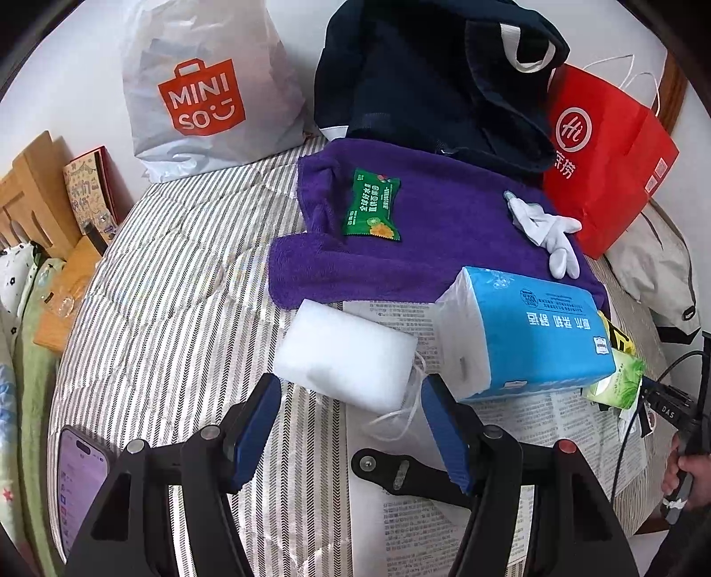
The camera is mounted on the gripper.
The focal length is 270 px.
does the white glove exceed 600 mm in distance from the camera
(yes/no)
no

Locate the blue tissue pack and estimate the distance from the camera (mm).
529,333, 149 mm

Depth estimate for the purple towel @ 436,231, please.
269 mm

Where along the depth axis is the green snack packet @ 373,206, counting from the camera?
265 mm

